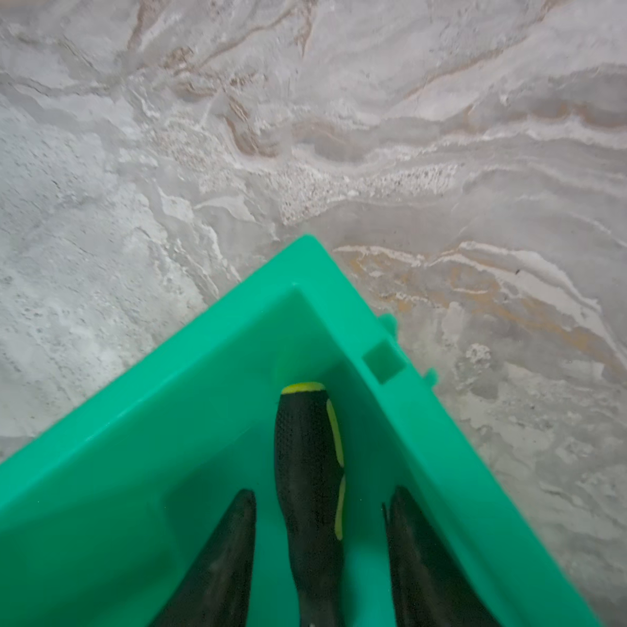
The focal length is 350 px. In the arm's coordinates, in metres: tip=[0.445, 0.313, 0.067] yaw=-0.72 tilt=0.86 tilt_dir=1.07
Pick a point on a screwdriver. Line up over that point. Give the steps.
Screwdriver: at (306, 461)
Going straight down, the gripper lands at: (334, 496)
Gap right in the picture: about -0.008 m
Gap up in the picture: about 0.010 m
Picture right, in the arm's axes = (cos(yaw), sin(yaw)) = (cos(-0.72), sin(-0.72)) = (0.752, -0.659)
Picture up, in the arm's axes = (-sin(yaw), cos(yaw)) = (0.659, 0.752)
Move = gap right * picture right + gap up * picture up = -0.008 * (0.752, -0.659) + 0.010 * (0.659, 0.752) = (0.001, 0.013) m
New position = tip + move = (0.445, 0.313) + (0.001, 0.013) = (0.446, 0.326) m
Distance to move = sqrt(0.001^2 + 0.013^2) = 0.013 m
Lined up to begin with (within 0.02 m)? 0.013 < 0.02, so yes
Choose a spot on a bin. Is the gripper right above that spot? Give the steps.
Bin: at (115, 461)
Going straight down, the gripper lands at: (334, 496)
Gap right in the picture: about -0.054 m
Gap up in the picture: about 0.011 m
Picture right, in the arm's axes = (cos(yaw), sin(yaw)) = (cos(-0.72), sin(-0.72)) = (0.752, -0.659)
Picture up, in the arm's axes = (-sin(yaw), cos(yaw)) = (0.659, 0.752)
Move = gap right * picture right + gap up * picture up = -0.054 * (0.752, -0.659) + 0.011 * (0.659, 0.752) = (-0.033, 0.044) m
New position = tip + move = (0.445, 0.313) + (-0.033, 0.044) = (0.412, 0.357) m
Distance to move = sqrt((-0.033)^2 + 0.044^2) = 0.055 m
Lined up (within 0.02 m)? 0.055 >= 0.02, so no
